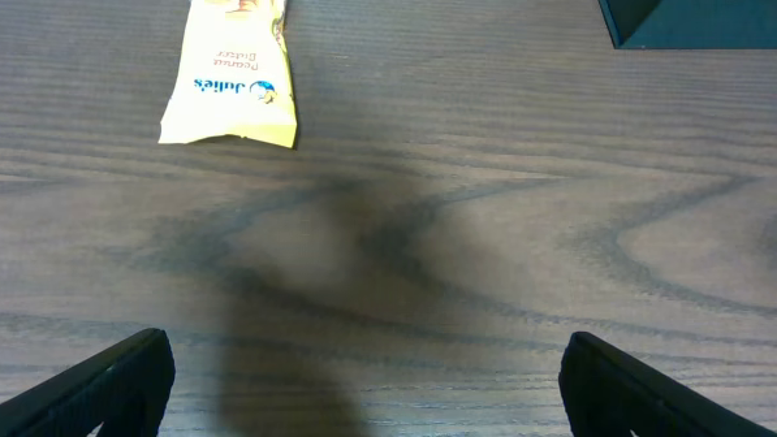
the yellow packet at pixel (x=232, y=99) fingertip range (centimetres): 15
